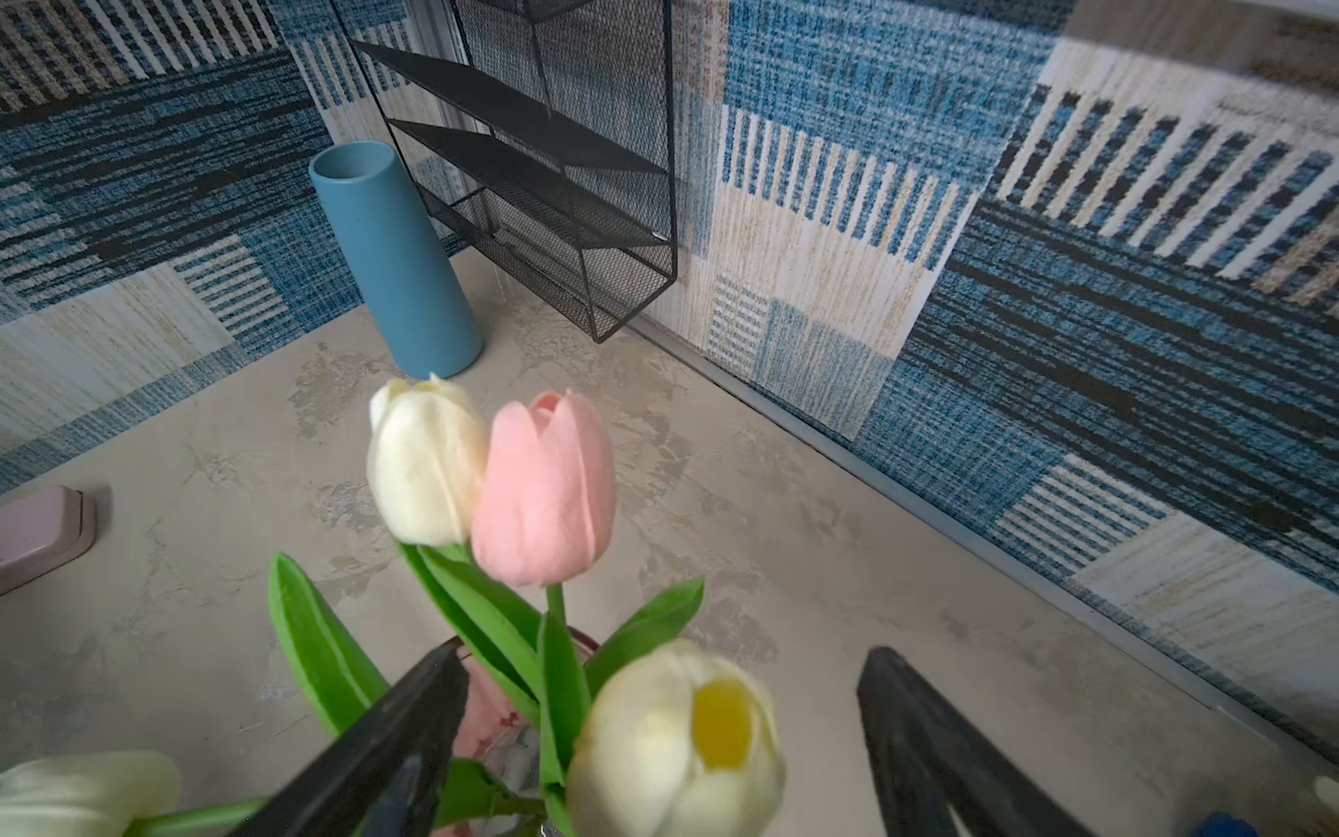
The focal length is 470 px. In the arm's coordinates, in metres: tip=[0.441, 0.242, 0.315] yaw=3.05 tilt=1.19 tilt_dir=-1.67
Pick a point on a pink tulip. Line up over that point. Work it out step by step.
Pink tulip: at (541, 530)
Going straight down, the gripper lands at: (650, 807)
Gap right in the picture ≈ -0.027 m
Gap up in the picture ≈ 0.029 m
Picture right, in the arm's axes = (cos(yaw), sin(yaw)) = (cos(3.05), sin(3.05)) = (-0.996, 0.091)
Picture up, in the arm's axes = (-sin(yaw), cos(yaw)) = (-0.091, -0.996)
Move = gap right × picture right + gap up × picture up = -0.027 × (-0.996, 0.091) + 0.029 × (-0.091, -0.996) = (0.024, -0.031) m
New position = tip + move = (0.441, 0.242) + (0.024, -0.031) = (0.465, 0.211) m
Distance to move = √(0.024² + (-0.031)²) = 0.039 m
Already lined up (within 0.02 m)? 0.039 ≥ 0.02, so no
